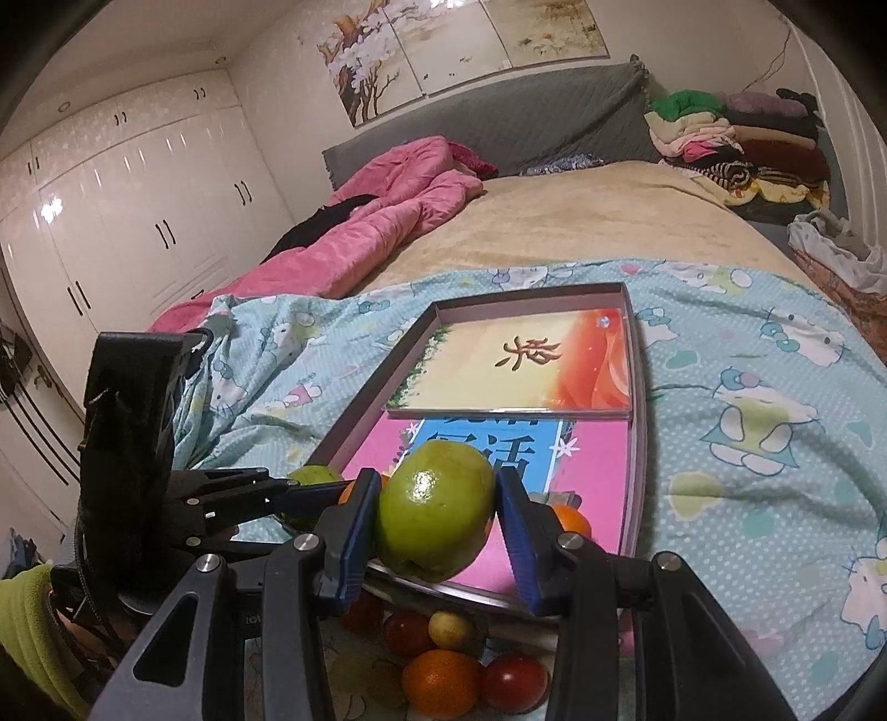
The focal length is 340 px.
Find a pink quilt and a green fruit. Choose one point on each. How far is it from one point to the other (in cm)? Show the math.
Pink quilt: at (383, 222), depth ≈ 80.5 cm
Green fruit: at (436, 513), depth ≈ 9.4 cm
Gap in the image plane ≈ 49.1 cm
Depth gap = 80.5 − 9.4 = 71.1 cm
Straight-line distance = √(gap in the image plane² + depth gap²) = √(49.1² + 71.1²) = 86.4 cm
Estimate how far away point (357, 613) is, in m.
0.164
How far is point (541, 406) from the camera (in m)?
0.236
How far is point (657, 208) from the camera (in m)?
0.547
